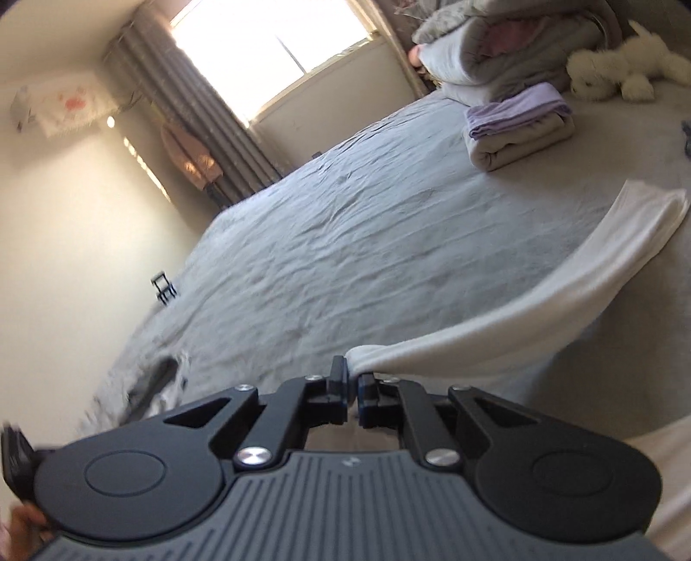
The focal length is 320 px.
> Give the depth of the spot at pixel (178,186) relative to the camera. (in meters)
2.38 metres
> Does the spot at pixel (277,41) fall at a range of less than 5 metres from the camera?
Yes
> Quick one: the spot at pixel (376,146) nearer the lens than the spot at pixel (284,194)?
Yes
